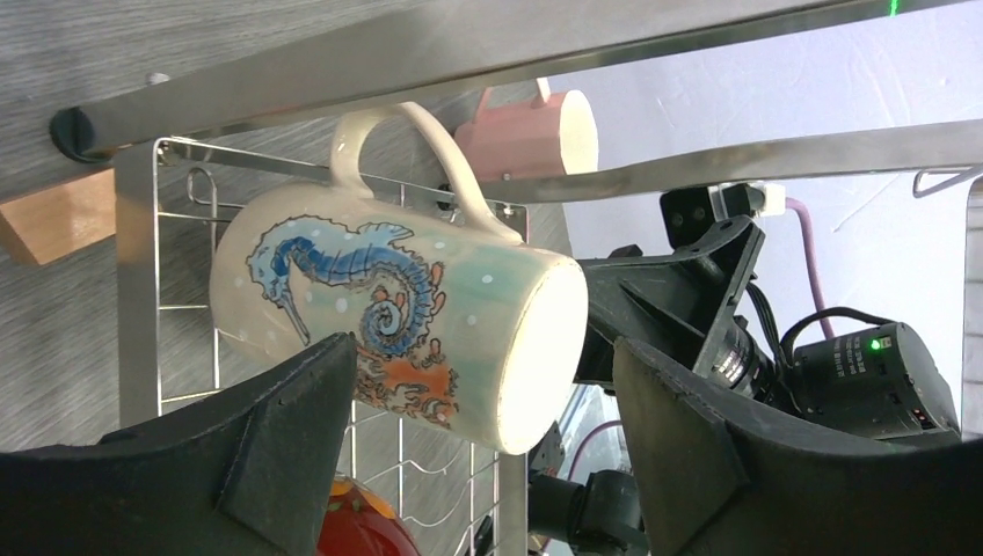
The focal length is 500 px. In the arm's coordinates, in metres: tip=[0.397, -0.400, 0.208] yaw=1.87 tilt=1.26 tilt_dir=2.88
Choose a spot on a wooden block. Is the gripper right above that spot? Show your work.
Wooden block: pixel (59, 219)
Spot straight below the gripper: (421, 339)
Gap right in the picture ≈ -0.053 m
Gap up in the picture ≈ 0.043 m
Picture right, in the arm's axes = (cos(yaw), sin(yaw)) = (cos(1.87), sin(1.87)) = (-0.295, 0.956)
Picture up, in the arm's axes = (-sin(yaw), cos(yaw)) = (-0.956, -0.295)
Move = gap right × picture right + gap up × picture up = -0.053 × (-0.295, 0.956) + 0.043 × (-0.956, -0.295) = (-0.025, -0.063) m
New position = tip + move = (0.397, -0.400) + (-0.025, -0.063) = (0.372, -0.463) m
Length of the move = √((-0.025)² + (-0.063)²) = 0.068 m
Lined up (within 0.02 m)? 0.068 ≥ 0.02, so no
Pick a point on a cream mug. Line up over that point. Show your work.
Cream mug: pixel (459, 301)
Spot straight below the gripper: (421, 339)
Gap right in the picture ≈ 0.004 m
Gap up in the picture ≈ 0.011 m
Picture right, in the arm's axes = (cos(yaw), sin(yaw)) = (cos(1.87), sin(1.87)) = (-0.295, 0.956)
Picture up, in the arm's axes = (-sin(yaw), cos(yaw)) = (-0.956, -0.295)
Move = gap right × picture right + gap up × picture up = 0.004 × (-0.295, 0.956) + 0.011 × (-0.956, -0.295) = (-0.012, 0.001) m
New position = tip + move = (0.397, -0.400) + (-0.012, 0.001) = (0.385, -0.399) m
Length of the move = √((-0.012)² + 0.001²) = 0.012 m
Lined up already (within 0.02 m)? 0.012 < 0.02, so yes
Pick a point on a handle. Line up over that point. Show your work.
Handle: pixel (342, 168)
Spot straight below the gripper: (421, 339)
Gap right in the picture ≈ 0.016 m, after correcting for the viewing angle (in raw pixels, the point is left of the landing spot)
Gap up in the picture ≈ 0.068 m
Picture right, in the arm's axes = (cos(yaw), sin(yaw)) = (cos(1.87), sin(1.87)) = (-0.295, 0.956)
Picture up, in the arm's axes = (-sin(yaw), cos(yaw)) = (-0.956, -0.295)
Move = gap right × picture right + gap up × picture up = 0.016 × (-0.295, 0.956) + 0.068 × (-0.956, -0.295) = (-0.070, -0.005) m
New position = tip + move = (0.397, -0.400) + (-0.070, -0.005) = (0.327, -0.405) m
Length of the move = √((-0.070)² + (-0.005)²) = 0.070 m
Lined up already (within 0.02 m)? 0.070 ≥ 0.02, so no
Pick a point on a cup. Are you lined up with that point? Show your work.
Cup: pixel (526, 139)
Spot straight below the gripper: (421, 339)
Gap right in the picture ≈ 0.211 m
Gap up in the picture ≈ 0.143 m
Picture right, in the arm's axes = (cos(yaw), sin(yaw)) = (cos(1.87), sin(1.87)) = (-0.295, 0.956)
Picture up, in the arm's axes = (-sin(yaw), cos(yaw)) = (-0.956, -0.295)
Move = gap right × picture right + gap up × picture up = 0.211 × (-0.295, 0.956) + 0.143 × (-0.956, -0.295) = (-0.199, 0.160) m
New position = tip + move = (0.397, -0.400) + (-0.199, 0.160) = (0.198, -0.240) m
Length of the move = √((-0.199)² + 0.160²) = 0.255 m
Lined up (within 0.02 m)? 0.255 ≥ 0.02, so no
